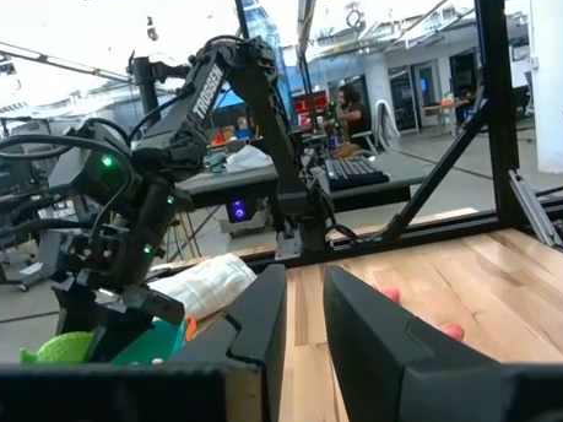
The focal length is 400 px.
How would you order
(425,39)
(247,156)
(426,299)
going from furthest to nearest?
(425,39) → (247,156) → (426,299)

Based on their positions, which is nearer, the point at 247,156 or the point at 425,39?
the point at 247,156

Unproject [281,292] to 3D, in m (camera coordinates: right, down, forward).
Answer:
(0.000, 0.018, 0.086)

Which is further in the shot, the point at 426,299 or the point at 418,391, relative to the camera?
the point at 426,299

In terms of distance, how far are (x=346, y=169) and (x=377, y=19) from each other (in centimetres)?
415.1

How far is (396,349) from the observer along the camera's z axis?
6.2 centimetres

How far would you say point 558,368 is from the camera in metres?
0.036

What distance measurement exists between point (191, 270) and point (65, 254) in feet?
1.041

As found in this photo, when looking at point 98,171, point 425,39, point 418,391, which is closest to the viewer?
point 418,391

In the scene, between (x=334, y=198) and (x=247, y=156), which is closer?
(x=334, y=198)

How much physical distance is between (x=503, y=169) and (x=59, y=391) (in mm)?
797

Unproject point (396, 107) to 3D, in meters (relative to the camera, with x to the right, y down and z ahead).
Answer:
(1.402, -1.266, 4.895)

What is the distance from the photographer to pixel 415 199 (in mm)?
744

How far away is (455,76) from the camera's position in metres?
4.782

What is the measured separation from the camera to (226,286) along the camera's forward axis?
0.651m

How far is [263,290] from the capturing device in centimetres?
8.7

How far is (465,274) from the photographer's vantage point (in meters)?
0.597

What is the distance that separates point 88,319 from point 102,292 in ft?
0.093

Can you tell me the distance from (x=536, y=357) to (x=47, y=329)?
2.861 metres

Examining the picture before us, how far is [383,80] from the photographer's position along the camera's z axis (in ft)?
15.799

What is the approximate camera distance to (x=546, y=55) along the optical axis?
3266 mm

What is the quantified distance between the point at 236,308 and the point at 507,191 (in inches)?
29.95

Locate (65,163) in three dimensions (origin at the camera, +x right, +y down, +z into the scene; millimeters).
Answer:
(-206, -45, 369)
